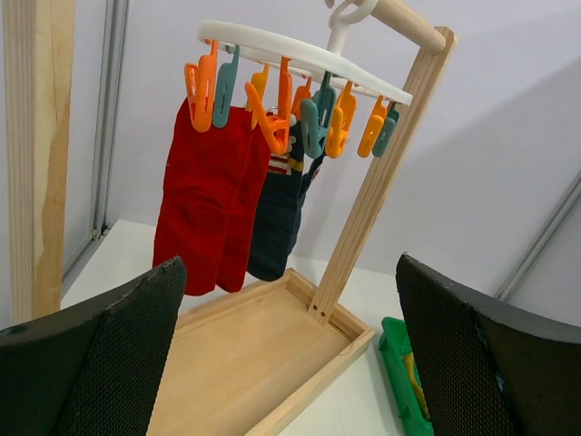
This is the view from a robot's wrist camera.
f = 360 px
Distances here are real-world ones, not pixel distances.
Tell me the distance between the point at column 208, row 422 and the point at column 105, row 396. Reply in plain English. -> ~474 millimeters
Quick check: how far is the point at column 14, row 155 from the point at column 126, row 147? Reply in plain English. -> The distance is about 669 millimeters.
In three-dimensional space, how far apart are the point at column 520, row 150 and the point at column 314, row 405? Reply in plain English. -> The distance is about 818 millimeters.
Identify the one closer to the camera: the point at column 113, row 41 or the point at column 520, row 150. Reply in plain English. -> That's the point at column 113, row 41.
At what distance from the camera does the point at column 314, row 405 appear? Reply in plain English. -> That's 575 millimeters.
The point at column 126, row 147 — depth? Reply in plain English. -> The point at column 126, row 147 sits about 808 millimeters away.
